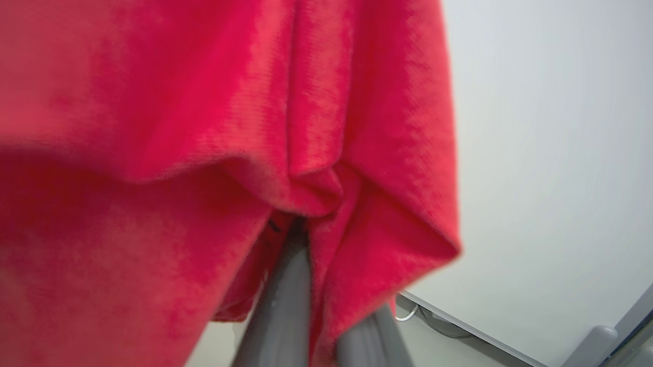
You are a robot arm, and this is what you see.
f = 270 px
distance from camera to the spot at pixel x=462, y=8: 48.7 centimeters.
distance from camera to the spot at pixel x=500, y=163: 52.9 centimeters.
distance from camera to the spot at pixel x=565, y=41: 42.5 centimeters.
